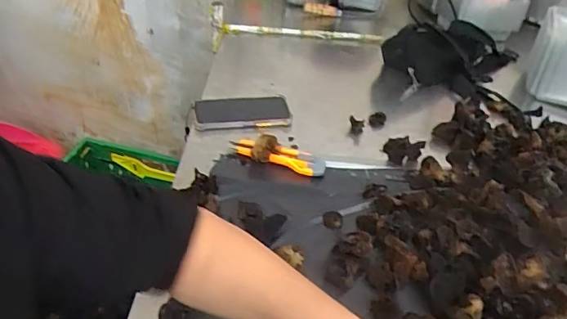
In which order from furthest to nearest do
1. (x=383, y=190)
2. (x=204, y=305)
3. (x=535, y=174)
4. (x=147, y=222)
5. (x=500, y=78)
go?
(x=500, y=78) > (x=383, y=190) > (x=535, y=174) > (x=204, y=305) > (x=147, y=222)

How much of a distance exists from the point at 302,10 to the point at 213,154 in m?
0.625

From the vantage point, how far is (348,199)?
0.688m

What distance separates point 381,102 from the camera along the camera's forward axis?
971 millimetres

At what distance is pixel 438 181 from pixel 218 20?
25.70 inches

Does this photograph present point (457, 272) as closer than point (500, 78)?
Yes

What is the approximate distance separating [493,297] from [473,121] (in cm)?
36.4

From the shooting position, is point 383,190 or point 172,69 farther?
point 172,69

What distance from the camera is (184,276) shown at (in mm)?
397

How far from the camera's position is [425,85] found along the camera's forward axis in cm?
97.9

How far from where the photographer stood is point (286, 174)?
2.388ft

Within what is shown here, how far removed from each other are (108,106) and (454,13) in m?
1.255

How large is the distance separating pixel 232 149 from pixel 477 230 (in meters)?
0.379

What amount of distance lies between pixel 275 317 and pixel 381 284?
9.63 inches

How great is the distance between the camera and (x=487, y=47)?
1045 millimetres

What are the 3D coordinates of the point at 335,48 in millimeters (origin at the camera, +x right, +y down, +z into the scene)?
(123, -263, 1120)

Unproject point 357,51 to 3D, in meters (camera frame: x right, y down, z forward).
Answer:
(0.176, -0.258, 1.128)

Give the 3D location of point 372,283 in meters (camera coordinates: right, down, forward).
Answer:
(0.108, 0.151, 0.578)

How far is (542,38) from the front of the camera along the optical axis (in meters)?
0.984

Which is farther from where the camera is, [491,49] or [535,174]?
[491,49]

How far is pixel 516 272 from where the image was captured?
0.537 meters

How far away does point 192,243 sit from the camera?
38.5cm

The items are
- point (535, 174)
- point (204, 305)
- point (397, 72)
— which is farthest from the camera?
point (397, 72)
